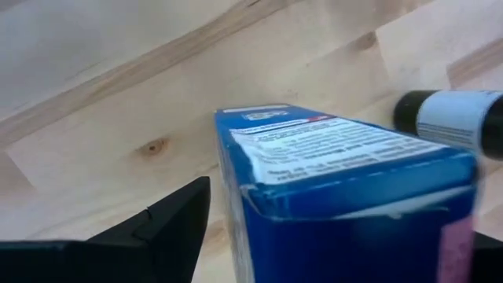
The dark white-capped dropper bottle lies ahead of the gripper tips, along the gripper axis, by 3.2 cm.
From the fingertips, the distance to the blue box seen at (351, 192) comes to 6.6 cm.
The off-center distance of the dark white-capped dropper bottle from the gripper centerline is 9.5 cm to the right.
